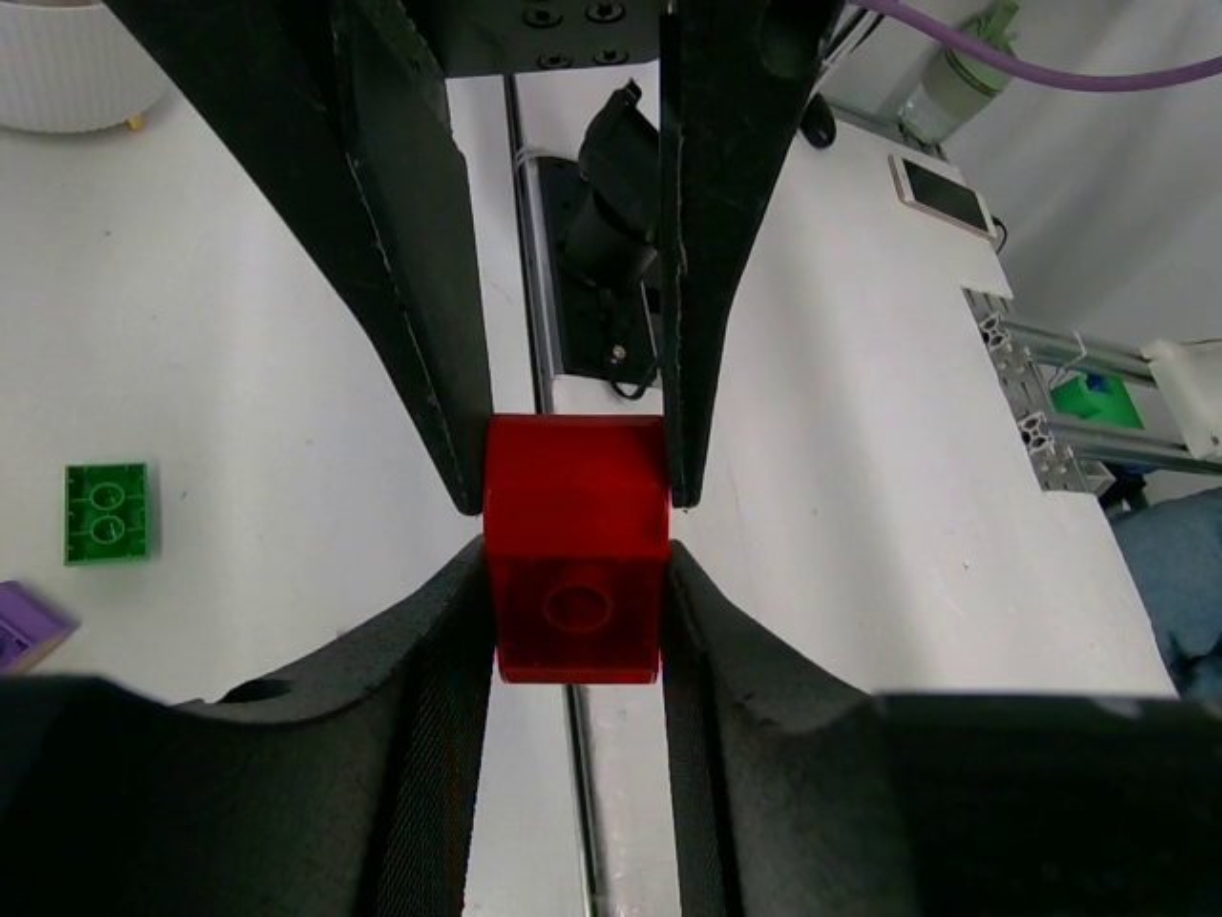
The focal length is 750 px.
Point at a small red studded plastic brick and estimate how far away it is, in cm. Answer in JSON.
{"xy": [579, 491], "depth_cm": 12.3}
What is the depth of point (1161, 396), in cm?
89.8
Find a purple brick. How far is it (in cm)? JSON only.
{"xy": [35, 629], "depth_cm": 30.6}
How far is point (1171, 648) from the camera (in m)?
0.77
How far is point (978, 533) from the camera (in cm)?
63.8
